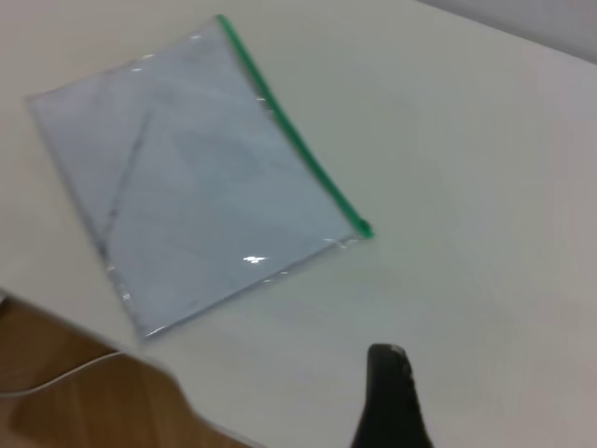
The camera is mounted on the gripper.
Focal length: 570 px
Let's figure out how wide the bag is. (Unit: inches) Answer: 9 inches.
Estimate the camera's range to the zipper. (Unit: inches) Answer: 24 inches.
